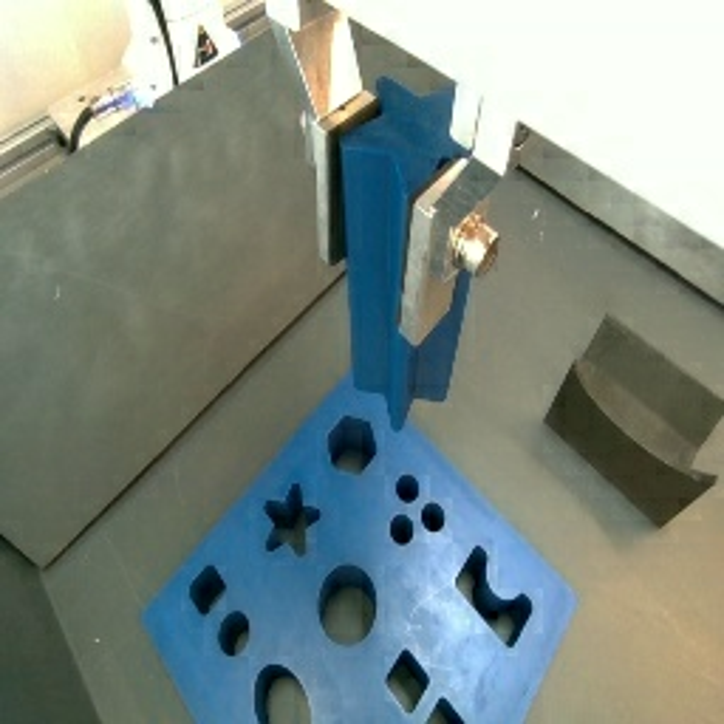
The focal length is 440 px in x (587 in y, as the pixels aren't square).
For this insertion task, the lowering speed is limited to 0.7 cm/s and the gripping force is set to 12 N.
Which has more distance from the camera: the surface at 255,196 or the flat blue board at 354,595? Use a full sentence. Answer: Looking at the flat blue board at 354,595 and the surface at 255,196, the one further back is the surface at 255,196.
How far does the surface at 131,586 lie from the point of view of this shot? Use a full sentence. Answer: The photo places the surface at 131,586 at a depth of 0.381 m.
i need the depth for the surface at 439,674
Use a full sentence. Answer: The distance from the camera to the surface at 439,674 is 0.303 m.
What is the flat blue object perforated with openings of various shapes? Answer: A shape-sorting board
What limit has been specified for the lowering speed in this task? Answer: The lowering speed is limited to 0.7 cm/s.
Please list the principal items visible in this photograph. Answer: The photograph shows a blue star-shaped piece held in metal gripper jaws, a blue board with shaped holes, and a dark block with a curved hollow.
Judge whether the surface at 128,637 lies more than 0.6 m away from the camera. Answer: No.
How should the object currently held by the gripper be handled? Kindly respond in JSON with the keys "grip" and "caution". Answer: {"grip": "Hold it firmly by opposite sides and keep it upright.", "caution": "Align its outline with a matching opening before lowering it, and do not force it."}
